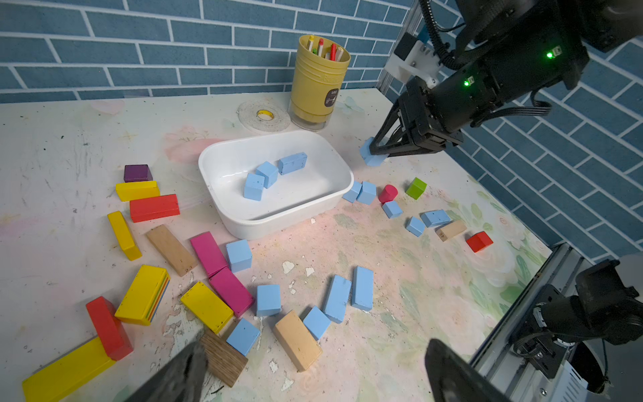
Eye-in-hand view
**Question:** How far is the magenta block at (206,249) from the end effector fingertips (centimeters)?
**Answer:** About 26.7 centimeters.

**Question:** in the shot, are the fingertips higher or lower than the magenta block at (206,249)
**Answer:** The fingertips are lower in the shot.

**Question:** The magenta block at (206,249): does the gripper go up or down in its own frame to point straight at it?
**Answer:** Shift down.

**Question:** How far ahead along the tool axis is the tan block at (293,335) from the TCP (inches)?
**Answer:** The tan block at (293,335) is 4.7 inches ahead.

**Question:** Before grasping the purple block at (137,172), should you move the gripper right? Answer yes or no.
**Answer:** No

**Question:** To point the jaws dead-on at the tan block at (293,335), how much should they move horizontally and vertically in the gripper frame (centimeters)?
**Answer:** Go 2.5 centimeters left and 15.5 centimeters down.

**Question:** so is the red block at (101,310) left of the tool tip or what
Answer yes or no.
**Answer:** Yes

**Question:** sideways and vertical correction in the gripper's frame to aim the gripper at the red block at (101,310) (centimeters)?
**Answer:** You'd move 22.3 centimeters left and 10.1 centimeters down.

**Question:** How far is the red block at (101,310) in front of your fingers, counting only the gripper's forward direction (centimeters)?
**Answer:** 10.6 centimeters in the pointing direction.

